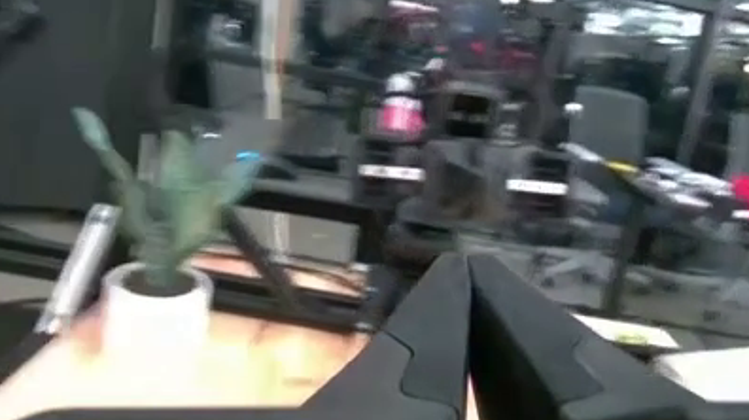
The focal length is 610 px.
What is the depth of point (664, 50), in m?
3.697
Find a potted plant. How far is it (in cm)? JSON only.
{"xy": [157, 288], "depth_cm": 62.6}
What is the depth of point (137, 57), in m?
0.680
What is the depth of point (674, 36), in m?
3.679
